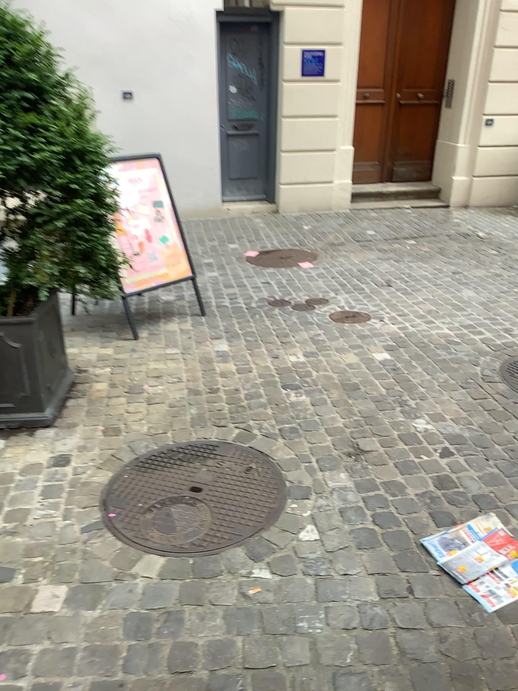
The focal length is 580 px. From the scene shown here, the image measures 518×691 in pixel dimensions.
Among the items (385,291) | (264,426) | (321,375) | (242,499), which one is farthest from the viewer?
(385,291)

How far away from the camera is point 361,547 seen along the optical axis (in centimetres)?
198

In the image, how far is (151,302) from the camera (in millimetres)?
4547

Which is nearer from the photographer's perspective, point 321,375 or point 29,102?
point 29,102

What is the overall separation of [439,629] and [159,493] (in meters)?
1.13

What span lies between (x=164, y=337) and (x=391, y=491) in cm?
210

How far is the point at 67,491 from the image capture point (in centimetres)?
230

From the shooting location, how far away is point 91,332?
4059mm

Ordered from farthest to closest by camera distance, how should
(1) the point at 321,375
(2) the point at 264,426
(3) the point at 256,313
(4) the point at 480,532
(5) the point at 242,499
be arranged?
(3) the point at 256,313, (1) the point at 321,375, (2) the point at 264,426, (5) the point at 242,499, (4) the point at 480,532

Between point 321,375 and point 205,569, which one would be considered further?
point 321,375

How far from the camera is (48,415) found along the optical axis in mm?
2773

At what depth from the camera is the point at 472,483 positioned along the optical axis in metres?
2.30

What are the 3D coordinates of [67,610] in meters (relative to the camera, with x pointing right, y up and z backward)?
(-0.58, -0.83, -1.75)

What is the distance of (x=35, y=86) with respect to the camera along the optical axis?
94.4 inches

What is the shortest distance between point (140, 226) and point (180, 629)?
2662 millimetres

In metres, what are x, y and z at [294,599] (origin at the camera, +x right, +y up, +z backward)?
(0.11, -0.81, -1.78)

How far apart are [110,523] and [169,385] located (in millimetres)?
1171

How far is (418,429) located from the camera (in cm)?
270

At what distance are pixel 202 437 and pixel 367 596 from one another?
1.14m

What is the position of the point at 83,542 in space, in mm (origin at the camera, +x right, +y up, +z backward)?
(-611, -717, -2021)

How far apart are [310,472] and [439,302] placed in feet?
8.11

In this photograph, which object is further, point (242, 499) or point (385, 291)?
point (385, 291)

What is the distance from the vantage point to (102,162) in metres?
2.62
